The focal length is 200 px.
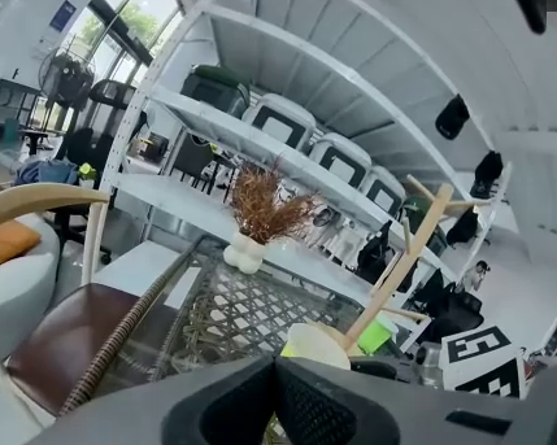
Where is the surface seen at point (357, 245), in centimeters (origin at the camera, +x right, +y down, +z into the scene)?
(152.8, 41.6, 363.8)

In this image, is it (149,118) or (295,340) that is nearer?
(295,340)

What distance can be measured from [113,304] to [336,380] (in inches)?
22.65

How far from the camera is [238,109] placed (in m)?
0.835

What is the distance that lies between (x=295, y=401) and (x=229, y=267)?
392 mm

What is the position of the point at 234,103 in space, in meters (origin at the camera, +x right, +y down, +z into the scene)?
(-0.183, -0.526, 0.807)

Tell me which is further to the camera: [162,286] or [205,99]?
[205,99]

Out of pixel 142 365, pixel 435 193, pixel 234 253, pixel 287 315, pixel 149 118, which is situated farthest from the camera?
pixel 149 118

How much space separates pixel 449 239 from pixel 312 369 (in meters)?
1.286

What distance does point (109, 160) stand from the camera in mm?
608

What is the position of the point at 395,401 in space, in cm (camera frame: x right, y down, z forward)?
(4.4, 6.2, 4.7)

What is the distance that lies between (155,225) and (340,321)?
51.38 inches

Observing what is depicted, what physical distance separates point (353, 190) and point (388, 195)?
0.361 metres

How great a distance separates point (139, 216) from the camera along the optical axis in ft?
3.923

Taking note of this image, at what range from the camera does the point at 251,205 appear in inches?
16.25

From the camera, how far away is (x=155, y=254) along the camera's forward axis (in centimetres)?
110.6

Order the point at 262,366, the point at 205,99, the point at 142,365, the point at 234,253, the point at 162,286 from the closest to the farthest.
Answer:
the point at 262,366, the point at 142,365, the point at 162,286, the point at 234,253, the point at 205,99

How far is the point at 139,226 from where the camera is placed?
1199 millimetres

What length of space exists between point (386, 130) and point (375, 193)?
1.085ft

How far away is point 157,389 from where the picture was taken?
5.0 centimetres

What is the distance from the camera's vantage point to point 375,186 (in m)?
0.975

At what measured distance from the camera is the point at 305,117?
858 mm

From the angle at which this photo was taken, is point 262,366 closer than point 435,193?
Yes
